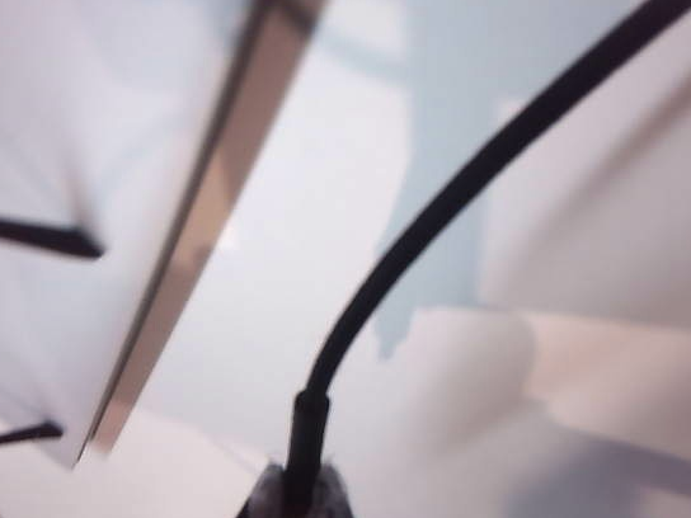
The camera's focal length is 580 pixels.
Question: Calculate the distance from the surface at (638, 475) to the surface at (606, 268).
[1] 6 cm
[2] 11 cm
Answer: [1] 6 cm

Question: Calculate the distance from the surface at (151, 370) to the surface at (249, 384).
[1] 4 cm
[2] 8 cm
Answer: [1] 4 cm

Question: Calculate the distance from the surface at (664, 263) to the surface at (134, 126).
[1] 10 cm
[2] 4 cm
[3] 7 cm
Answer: [1] 10 cm

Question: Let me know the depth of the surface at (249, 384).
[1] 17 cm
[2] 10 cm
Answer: [1] 17 cm

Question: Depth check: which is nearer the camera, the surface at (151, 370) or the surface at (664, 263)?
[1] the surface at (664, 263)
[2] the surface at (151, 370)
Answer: [1] the surface at (664, 263)

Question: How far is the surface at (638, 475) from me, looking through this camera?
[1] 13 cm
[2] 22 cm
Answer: [1] 13 cm

